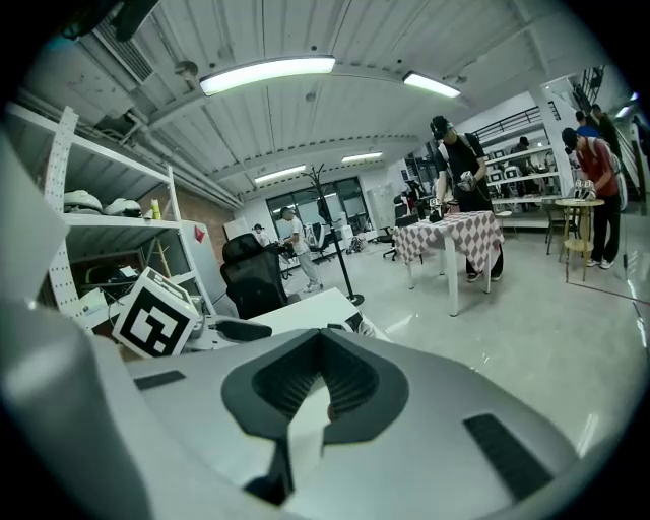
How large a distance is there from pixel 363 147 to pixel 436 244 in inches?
146.40

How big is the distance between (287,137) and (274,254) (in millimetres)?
2605

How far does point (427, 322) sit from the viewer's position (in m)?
1.14

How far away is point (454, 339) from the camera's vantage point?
847 mm

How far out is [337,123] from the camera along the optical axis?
242.8cm

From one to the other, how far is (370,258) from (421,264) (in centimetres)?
137.3

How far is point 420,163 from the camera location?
16.915ft

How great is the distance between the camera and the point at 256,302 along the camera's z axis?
1.18 meters

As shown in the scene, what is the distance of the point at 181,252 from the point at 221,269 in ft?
1.50

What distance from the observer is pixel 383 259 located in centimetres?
314.7

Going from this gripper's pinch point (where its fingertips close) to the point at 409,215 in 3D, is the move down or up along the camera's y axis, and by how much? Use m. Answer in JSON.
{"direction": "up", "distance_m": 0.468}

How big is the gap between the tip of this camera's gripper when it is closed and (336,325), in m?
0.17

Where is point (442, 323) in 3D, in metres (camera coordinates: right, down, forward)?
(0.998, 0.573, 1.047)

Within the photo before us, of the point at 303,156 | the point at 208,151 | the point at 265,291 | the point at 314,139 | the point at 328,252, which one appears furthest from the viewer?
the point at 328,252

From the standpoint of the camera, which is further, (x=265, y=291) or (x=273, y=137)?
(x=273, y=137)

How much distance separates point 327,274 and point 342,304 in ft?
9.61

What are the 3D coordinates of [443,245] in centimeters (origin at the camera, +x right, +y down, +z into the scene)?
(92.7, -8.2, 101.8)

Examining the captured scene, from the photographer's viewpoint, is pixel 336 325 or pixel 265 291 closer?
pixel 336 325

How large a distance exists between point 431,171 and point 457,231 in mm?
6673

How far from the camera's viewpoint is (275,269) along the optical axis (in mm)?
1196

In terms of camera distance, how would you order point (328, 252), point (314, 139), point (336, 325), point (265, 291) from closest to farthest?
point (336, 325)
point (265, 291)
point (314, 139)
point (328, 252)

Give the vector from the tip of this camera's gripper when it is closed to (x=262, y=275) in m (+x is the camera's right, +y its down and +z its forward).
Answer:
(-0.491, 0.109, 1.078)

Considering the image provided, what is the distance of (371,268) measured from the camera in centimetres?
286.4

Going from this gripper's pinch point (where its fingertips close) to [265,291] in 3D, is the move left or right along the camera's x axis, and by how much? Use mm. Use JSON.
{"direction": "left", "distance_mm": 471}

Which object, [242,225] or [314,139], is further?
[242,225]

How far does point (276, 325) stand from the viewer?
476 millimetres

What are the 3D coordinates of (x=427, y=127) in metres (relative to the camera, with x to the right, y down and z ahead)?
(2.762, -3.449, 2.927)
